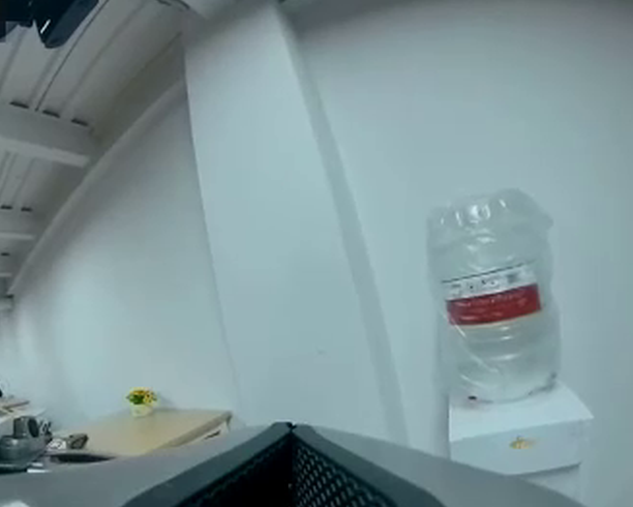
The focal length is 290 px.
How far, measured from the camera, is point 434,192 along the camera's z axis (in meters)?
0.991

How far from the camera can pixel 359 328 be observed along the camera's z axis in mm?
824

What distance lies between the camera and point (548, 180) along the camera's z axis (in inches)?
32.84

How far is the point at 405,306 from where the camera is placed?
987 mm

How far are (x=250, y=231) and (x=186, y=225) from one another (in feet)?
2.177

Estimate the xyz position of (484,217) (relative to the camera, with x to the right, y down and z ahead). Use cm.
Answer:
(34.7, -7.9, 56.7)

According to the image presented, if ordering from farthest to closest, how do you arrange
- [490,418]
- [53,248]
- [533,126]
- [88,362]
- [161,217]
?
[53,248]
[88,362]
[161,217]
[533,126]
[490,418]

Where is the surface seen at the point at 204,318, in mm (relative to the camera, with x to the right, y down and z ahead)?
(-566, 321, 1385)

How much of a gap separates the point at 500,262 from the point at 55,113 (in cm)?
274.5

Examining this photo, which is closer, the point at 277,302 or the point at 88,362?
the point at 277,302

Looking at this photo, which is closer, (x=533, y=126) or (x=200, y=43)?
(x=533, y=126)

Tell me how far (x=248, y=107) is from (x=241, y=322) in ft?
2.663

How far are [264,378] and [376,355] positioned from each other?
397mm

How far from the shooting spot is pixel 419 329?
96.0 cm

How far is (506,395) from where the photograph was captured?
531 mm

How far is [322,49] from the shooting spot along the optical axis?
1.218 meters

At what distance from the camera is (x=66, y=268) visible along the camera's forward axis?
2.179 m

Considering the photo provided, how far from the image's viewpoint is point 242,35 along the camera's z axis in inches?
44.23

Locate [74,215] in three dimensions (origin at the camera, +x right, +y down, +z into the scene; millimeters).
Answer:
(-2140, -387, 2150)

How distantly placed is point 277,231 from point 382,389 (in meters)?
0.599

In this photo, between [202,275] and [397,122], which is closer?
[397,122]

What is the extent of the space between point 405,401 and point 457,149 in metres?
0.902

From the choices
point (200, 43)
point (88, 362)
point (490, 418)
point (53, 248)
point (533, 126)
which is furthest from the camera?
point (53, 248)
